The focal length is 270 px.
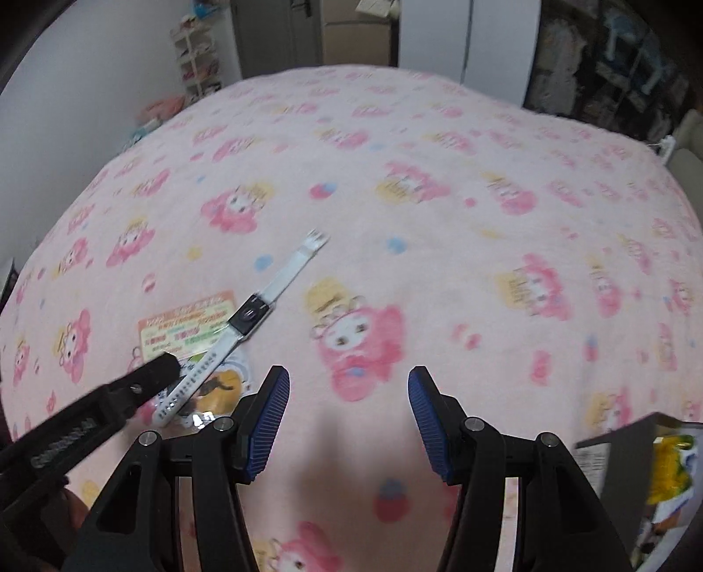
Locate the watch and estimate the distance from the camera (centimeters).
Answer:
[245,321], 22.2 centimeters

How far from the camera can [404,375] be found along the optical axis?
0.200 meters

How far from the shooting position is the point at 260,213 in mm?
291

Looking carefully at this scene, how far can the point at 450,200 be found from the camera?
0.300m

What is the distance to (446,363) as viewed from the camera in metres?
0.203

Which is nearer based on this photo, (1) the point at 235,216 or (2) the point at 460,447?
(2) the point at 460,447

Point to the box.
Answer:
[624,445]

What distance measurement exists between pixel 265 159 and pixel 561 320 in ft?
1.413

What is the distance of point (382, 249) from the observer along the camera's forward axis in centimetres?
25.9

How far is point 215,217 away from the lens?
0.947ft

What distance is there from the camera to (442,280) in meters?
0.242

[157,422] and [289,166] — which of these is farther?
[289,166]

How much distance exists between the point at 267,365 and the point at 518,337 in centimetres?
21.8

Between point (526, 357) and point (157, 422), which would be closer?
point (157, 422)

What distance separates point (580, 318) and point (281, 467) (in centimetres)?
32.2

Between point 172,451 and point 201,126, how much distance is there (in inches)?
27.34

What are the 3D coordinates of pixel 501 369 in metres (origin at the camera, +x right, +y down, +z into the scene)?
(0.128, 0.057, 0.196)

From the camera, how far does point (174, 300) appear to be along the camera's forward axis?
0.757 feet

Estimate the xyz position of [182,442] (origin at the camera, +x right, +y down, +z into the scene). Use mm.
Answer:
(-53, 46, 67)
